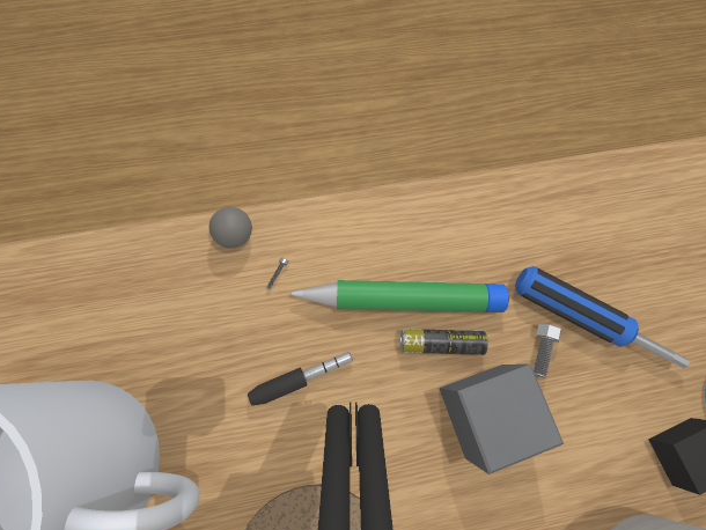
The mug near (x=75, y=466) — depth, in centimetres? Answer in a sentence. In camera coordinates, the mug near (x=75, y=466) has a depth of 17 centimetres.
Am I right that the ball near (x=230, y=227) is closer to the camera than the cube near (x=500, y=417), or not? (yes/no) no
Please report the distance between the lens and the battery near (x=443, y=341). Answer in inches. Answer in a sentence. The battery near (x=443, y=341) sits 10 inches from the camera.
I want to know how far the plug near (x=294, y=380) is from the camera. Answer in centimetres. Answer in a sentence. The z-distance from the camera to the plug near (x=294, y=380) is 25 centimetres.
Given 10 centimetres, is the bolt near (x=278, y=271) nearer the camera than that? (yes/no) no
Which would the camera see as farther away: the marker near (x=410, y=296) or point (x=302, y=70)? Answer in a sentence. Of the pair the marker near (x=410, y=296) and point (x=302, y=70), the one farther out is point (x=302, y=70).
